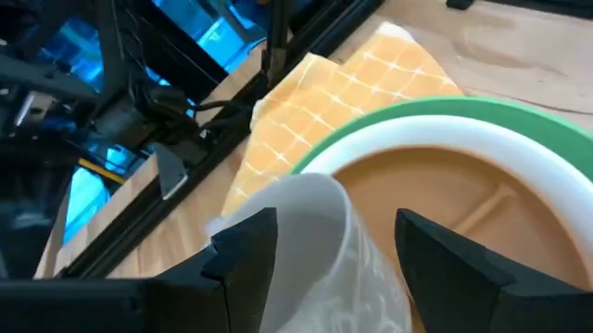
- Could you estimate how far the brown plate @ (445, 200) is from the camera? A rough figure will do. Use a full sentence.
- The estimated depth of the brown plate @ (445, 200) from the camera is 21 centimeters.
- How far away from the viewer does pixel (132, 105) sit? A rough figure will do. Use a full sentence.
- Pixel (132, 105) is at a depth of 34 centimeters.
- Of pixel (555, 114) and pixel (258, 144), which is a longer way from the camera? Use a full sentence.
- Comparing pixel (258, 144) and pixel (555, 114), the more distant object is pixel (258, 144).
